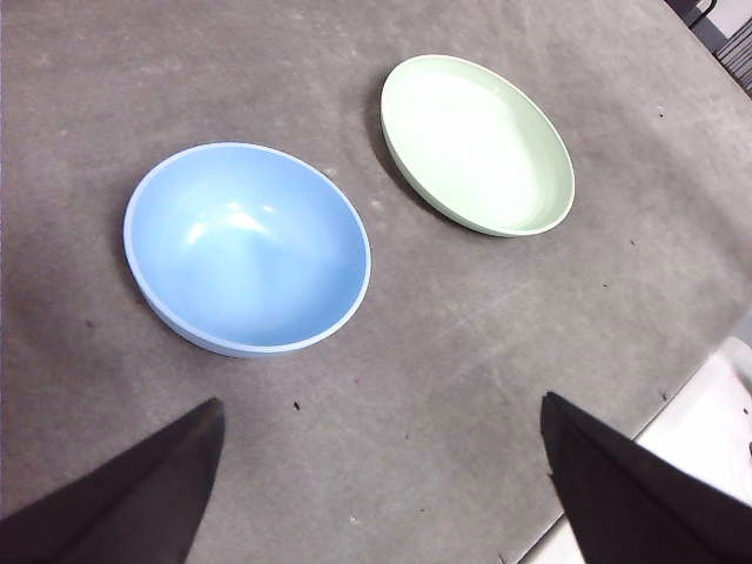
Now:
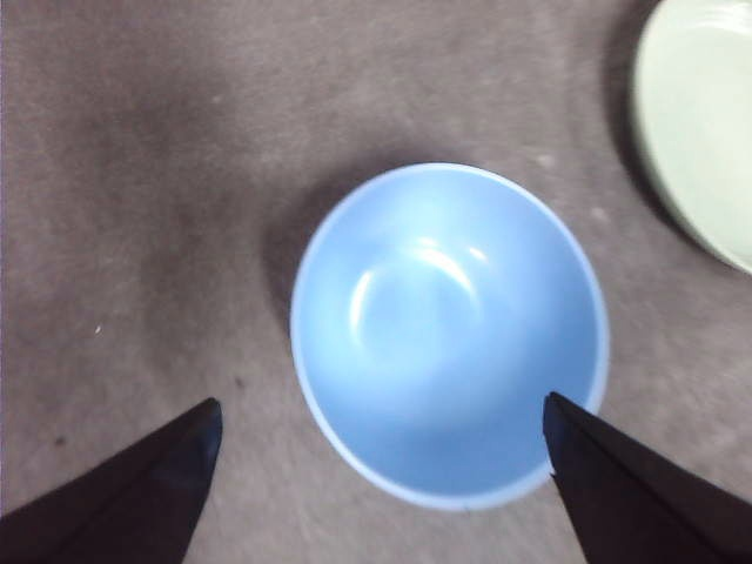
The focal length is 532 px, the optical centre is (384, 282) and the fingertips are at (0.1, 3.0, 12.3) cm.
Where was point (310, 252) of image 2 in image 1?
[132, 200]
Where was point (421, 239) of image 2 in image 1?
[228, 204]
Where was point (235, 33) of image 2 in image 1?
[77, 92]
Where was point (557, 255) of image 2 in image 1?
[331, 205]
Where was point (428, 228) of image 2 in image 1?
[230, 192]
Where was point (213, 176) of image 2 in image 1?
[62, 182]
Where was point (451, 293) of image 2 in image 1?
[257, 243]
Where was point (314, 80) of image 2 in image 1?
[142, 120]
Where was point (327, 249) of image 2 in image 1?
[149, 198]
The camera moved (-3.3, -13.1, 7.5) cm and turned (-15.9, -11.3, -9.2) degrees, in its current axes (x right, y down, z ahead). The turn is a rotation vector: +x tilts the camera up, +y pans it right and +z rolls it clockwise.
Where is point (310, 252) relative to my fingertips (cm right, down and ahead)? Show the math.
In image 1: (132, 200)
Lens distortion: small
Without the rotation = (132, 200) rotated by (15.9, 11.3, 9.2) degrees = (262, 17)
Disparity in y = 17 - 252 = -235 px
Pixels from centre = 17 - 282 = -265 px
Depth = (focal length * move down - pixels from centre * move ahead) / disparity = (532 * (-13.1) - (-265) * 7.5) / (-235) = (-6969.2 - (-1987.5)) / (-235) = -4981.7 / (-235) = 21.2 cm
Right of the camera = (x - centre x) * depth / focal length = (310 - 384) * 21.2 / 532 = -2.9 cm
Down from the camera = (y - centre y) * depth / focal length = (252 - 282) * 21.2 / 532 = -1.2 cm
Offset = (right, down, depth) - fingertips = (-2.9, -1.2, 21.2) - (0.1, 3.0, 12.3) = (-3.0, -4.2, 8.9) cm
Would closing now pinch that exact spot? no
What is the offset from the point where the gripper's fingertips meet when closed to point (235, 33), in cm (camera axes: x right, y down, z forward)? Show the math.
In image 1: (77, 92)
Lens distortion: small
Without the rotation = (77, 92) rotated by (15.9, 11.3, 9.2) degrees = (215, -115)
Disparity in y = -115 - 33 = -148 px
Pixels from centre = -115 - 282 = -397 px
Depth = (focal length * move down - pixels from centre * move ahead) / disparity = (532 * (-13.1) - (-397) * 7.5) / (-148) = (-6969.2 - (-2977.5)) / (-148) = -3991.7 / (-148) = 27.0 cm
Right of the camera = (x - centre x) * depth / focal length = (235 - 384) * 27.0 / 532 = -7.6 cm
Down from the camera = (y - centre y) * depth / focal length = (33 - 282) * 27.0 / 532 = -12.6 cm
Offset = (right, down, depth) - fingertips = (-7.6, -12.6, 27.0) - (0.1, 3.0, 12.3) = (-7.7, -15.6, 14.7) cm
Would closing now pinch that exact spot? no
